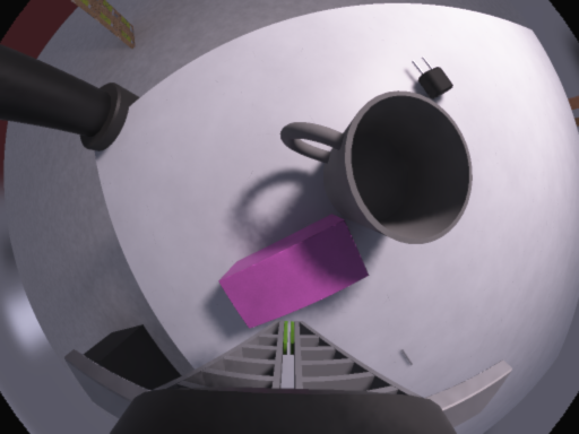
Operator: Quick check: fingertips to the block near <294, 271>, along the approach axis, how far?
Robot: 5.4 centimetres
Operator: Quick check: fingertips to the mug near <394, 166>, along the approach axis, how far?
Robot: 10.0 centimetres
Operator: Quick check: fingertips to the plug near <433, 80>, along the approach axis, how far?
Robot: 8.3 centimetres
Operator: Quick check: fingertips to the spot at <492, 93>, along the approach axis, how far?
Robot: 10.3 centimetres
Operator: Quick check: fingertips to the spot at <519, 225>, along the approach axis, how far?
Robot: 9.7 centimetres
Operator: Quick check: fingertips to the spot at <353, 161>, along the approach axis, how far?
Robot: 10.1 centimetres
